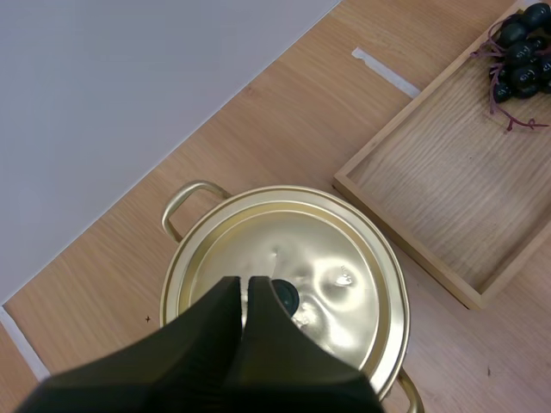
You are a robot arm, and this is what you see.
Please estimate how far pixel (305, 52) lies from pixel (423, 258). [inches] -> Straight line: 9.8 inches.
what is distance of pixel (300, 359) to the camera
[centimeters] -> 6.1 centimeters or so.
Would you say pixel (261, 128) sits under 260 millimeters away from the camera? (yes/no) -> No
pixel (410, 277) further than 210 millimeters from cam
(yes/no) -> Yes
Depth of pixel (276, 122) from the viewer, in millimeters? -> Its depth is about 348 millimeters.
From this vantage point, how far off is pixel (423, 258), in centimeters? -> 27.7 centimeters from the camera.
